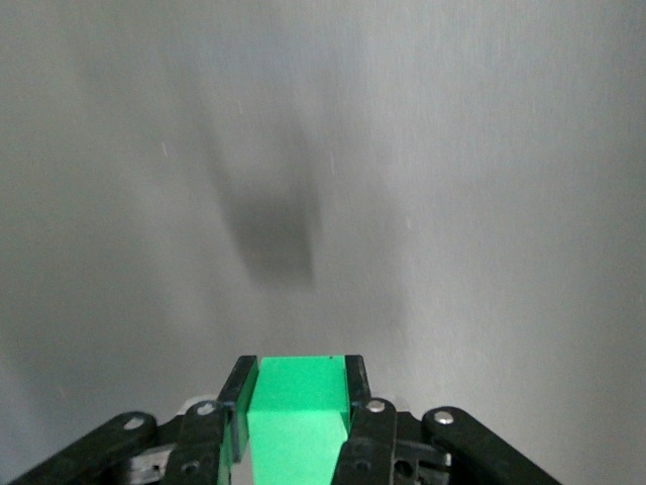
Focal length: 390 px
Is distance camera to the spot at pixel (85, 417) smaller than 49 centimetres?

yes

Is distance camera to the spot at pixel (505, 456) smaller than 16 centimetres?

yes

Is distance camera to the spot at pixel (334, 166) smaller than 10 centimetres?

no

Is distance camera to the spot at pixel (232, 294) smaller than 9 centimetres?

no

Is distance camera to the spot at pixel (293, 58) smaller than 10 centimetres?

no

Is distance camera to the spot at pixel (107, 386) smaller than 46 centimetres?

yes

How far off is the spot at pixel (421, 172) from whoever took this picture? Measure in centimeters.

roughly 19.9 centimetres

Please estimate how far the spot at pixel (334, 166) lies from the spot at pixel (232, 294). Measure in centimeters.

roughly 9.3 centimetres

